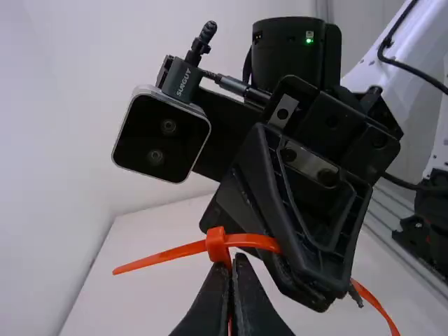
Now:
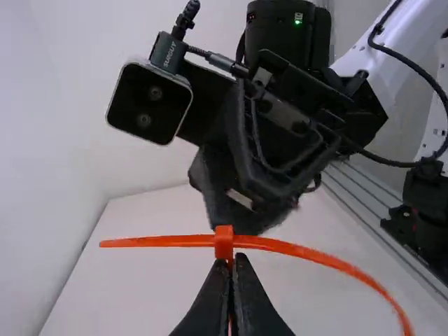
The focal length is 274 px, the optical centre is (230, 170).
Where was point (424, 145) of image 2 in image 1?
[434, 156]
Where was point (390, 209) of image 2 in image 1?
[401, 220]
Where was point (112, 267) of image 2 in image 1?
[120, 285]
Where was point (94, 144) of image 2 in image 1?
[102, 161]
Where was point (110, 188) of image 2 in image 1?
[118, 204]
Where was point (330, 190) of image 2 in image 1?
hidden
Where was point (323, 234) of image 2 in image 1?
hidden
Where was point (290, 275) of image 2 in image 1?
hidden
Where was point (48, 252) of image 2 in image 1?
[57, 271]
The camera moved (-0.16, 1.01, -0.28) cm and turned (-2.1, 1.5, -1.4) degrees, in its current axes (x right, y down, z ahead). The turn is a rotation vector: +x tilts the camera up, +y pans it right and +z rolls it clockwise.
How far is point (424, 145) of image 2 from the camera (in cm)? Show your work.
Same point in image 1: (434, 156)
Lens distortion: small
Corrected for the turn = (434, 156) rotated by (2.1, -1.5, 1.4) degrees = (424, 151)
Parallax in y = 151 - 145 = 6 px, too small to triangulate
Estimated depth ≈ 39.7 cm
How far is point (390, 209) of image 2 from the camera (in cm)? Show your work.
Same point in image 1: (401, 220)
Lens distortion: small
Corrected for the turn = (401, 220) rotated by (2.1, -1.5, 1.4) degrees = (389, 213)
Parallax in y = 213 - 209 = 4 px, too small to triangulate
Estimated depth ≈ 58.3 cm
